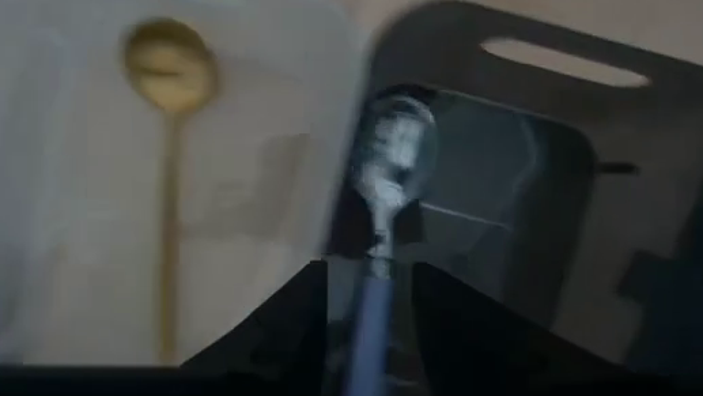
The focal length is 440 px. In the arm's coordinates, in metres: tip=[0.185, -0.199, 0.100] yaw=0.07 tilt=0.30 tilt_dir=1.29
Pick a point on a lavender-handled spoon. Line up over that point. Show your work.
Lavender-handled spoon: at (382, 198)
Going straight down, the gripper lands at: (331, 231)
Error right in the picture: about 0.022 m
Error up in the picture: about 0.017 m
Picture right, in the arm's axes = (cos(yaw), sin(yaw)) = (cos(0.07), sin(0.07)) = (0.998, 0.070)
Picture up, in the arm's axes = (-sin(yaw), cos(yaw)) = (-0.070, 0.998)
Move = error right * picture right + error up * picture up = 0.022 * (0.998, 0.070) + 0.017 * (-0.070, 0.998) = (0.021, 0.019) m
New position = tip + move = (0.185, -0.199) + (0.021, 0.019) = (0.206, -0.180) m
Length of the move = sqrt(0.021^2 + 0.019^2) = 0.028 m
Already lined up (within 0.02 m)? 0.028 >= 0.02, so no
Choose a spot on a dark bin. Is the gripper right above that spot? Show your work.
Dark bin: at (550, 163)
Going straight down, the gripper lands at: (331, 231)
Error right in the picture: about 0.116 m
Error up in the picture: about 0.034 m
Picture right, in the arm's axes = (cos(yaw), sin(yaw)) = (cos(0.07), sin(0.07)) = (0.998, 0.070)
Picture up, in the arm's axes = (-sin(yaw), cos(yaw)) = (-0.070, 0.998)
Move = error right * picture right + error up * picture up = 0.116 * (0.998, 0.070) + 0.034 * (-0.070, 0.998) = (0.113, 0.042) m
New position = tip + move = (0.185, -0.199) + (0.113, 0.042) = (0.298, -0.157) m
Length of the move = sqrt(0.113^2 + 0.042^2) = 0.121 m
Lined up (within 0.02 m)? 0.121 >= 0.02, so no
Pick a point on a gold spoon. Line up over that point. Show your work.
Gold spoon: at (169, 121)
Going straight down, the gripper lands at: (331, 231)
Error right in the picture: about -0.078 m
Error up in the picture: about 0.055 m
Picture right, in the arm's axes = (cos(yaw), sin(yaw)) = (cos(0.07), sin(0.07)) = (0.998, 0.070)
Picture up, in the arm's axes = (-sin(yaw), cos(yaw)) = (-0.070, 0.998)
Move = error right * picture right + error up * picture up = -0.078 * (0.998, 0.070) + 0.055 * (-0.070, 0.998) = (-0.082, 0.049) m
New position = tip + move = (0.185, -0.199) + (-0.082, 0.049) = (0.103, -0.150) m
Length of the move = sqrt((-0.082)^2 + 0.049^2) = 0.096 m
Already lined up (within 0.02 m)? 0.096 >= 0.02, so no
